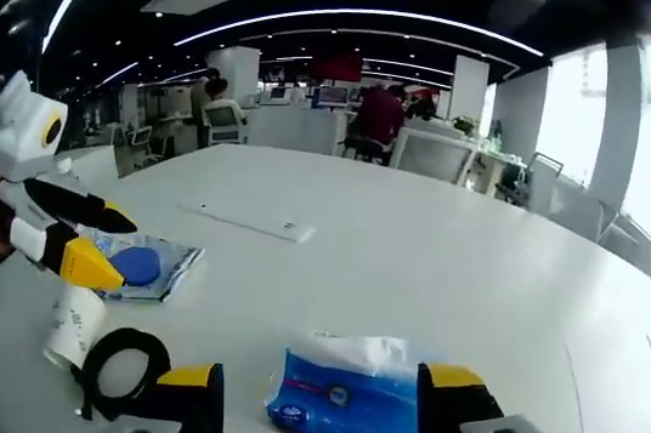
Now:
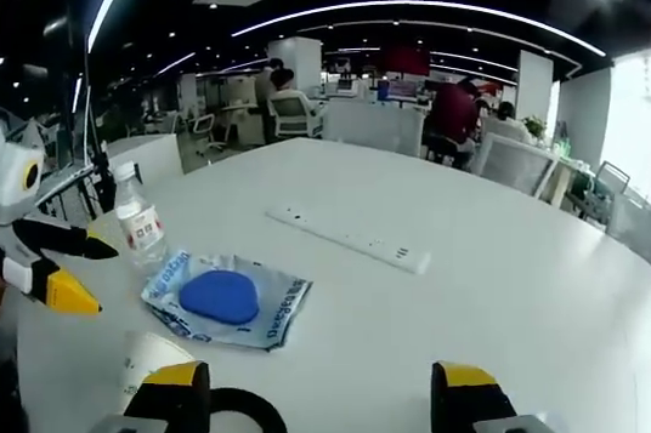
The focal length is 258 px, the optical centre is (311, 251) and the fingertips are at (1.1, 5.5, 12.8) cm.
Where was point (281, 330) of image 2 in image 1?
[170, 281]
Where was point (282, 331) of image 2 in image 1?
[170, 282]
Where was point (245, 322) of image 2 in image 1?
[148, 282]
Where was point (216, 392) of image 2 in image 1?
[116, 331]
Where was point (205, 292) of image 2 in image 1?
[121, 263]
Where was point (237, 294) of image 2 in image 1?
[144, 263]
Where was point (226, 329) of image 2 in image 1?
[133, 288]
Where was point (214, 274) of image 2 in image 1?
[129, 250]
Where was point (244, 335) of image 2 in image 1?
[145, 291]
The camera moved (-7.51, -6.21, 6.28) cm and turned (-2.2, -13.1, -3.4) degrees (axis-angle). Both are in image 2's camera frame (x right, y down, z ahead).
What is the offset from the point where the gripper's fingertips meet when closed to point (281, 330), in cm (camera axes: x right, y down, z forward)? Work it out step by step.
Match in image 1: (170, 281)
Lens distortion: large, but it mostly cancels out here
Without the rotation = (170, 281) rotated by (2.2, 13.1, 3.4) degrees = (238, 263)
Shift in y = 263 − 330 = -67 px
Pixels from centre = 263 − 251 = 12 px
Depth = (focal length × move down − pixels from centre × move ahead) / shift = (258 × (-6.21) − 12 × 6.28) / (-67) = (-1602.18 − 75.36) / (-67) = -1677.54 / (-67) = 25.0 cm
Right of the camera ≈ -3.0 cm
Down from the camera ≈ 8.0 cm
Offset = (right, down, depth) − fingertips = (-3.0, 8.0, 25.0) − (1.1, 5.5, 12.8) = (-4.1, 2.5, 12.2) cm
If I closed now, would that point be between the fingertips? no
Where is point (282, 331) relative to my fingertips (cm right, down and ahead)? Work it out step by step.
Match in image 1: (170, 282)
Lens distortion: large, but it mostly cancels out here
Without the rotation = (170, 282) rotated by (2.2, 13.1, 3.4) degrees = (238, 264)
Shift in y = 264 − 331 = -67 px
Pixels from centre = 264 − 251 = 13 px
Depth = (focal length × move down − pixels from centre × move ahead) / shift = (258 × (-6.21) − 13 × 6.28) / (-67) = (-1602.18 − 81.64) / (-67) = -1683.82 / (-67) = 25.1 cm
Right of the camera ≈ -2.9 cm
Down from the camera ≈ 8.1 cm
Offset = (right, down, depth) − fingertips = (-2.9, 8.1, 25.1) − (1.1, 5.5, 12.8) = (-4.0, 2.6, 12.3) cm
If I closed now, would that point be between the fingertips? no
